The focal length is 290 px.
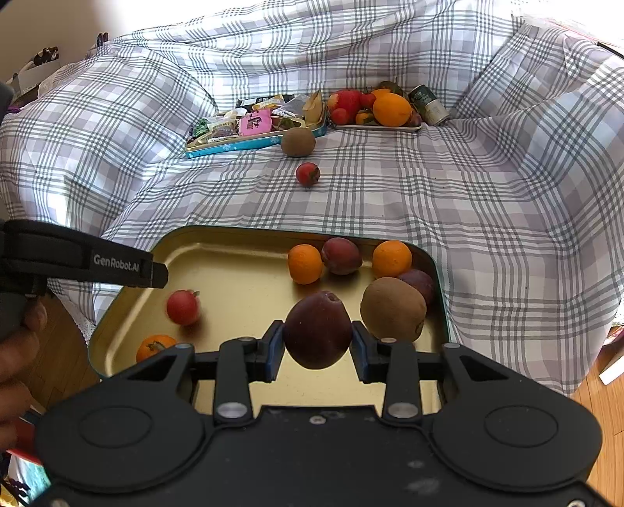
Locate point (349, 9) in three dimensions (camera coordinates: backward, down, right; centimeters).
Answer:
(-45.5, -53.2, 6.2)

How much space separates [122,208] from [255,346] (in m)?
0.56

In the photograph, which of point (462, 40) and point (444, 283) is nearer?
point (444, 283)

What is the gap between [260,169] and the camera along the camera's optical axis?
46.4 centimetres

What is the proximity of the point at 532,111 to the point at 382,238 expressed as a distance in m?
0.28

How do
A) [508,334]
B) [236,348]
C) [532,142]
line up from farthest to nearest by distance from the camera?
[532,142] > [508,334] > [236,348]

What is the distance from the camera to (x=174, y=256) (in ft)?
1.07

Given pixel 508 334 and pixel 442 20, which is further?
pixel 442 20

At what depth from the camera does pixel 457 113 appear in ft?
1.70

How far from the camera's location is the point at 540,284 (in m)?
0.26

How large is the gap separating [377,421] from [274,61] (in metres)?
0.67

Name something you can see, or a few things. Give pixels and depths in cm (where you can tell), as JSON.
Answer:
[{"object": "dark plum", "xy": [318, 330], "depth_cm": 11.7}, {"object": "small mandarin", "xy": [155, 347]}, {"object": "tomato", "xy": [183, 307], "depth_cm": 24.2}, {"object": "tray", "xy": [234, 265], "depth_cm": 31.6}, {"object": "kiwi", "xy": [392, 308], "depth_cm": 21.5}]

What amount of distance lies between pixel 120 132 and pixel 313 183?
1.355 feet

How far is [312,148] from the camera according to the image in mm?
467

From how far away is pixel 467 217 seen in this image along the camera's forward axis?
1.066ft

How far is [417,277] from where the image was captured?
0.825ft

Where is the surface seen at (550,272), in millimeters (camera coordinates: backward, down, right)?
(-264, 16, 269)

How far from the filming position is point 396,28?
0.45 meters
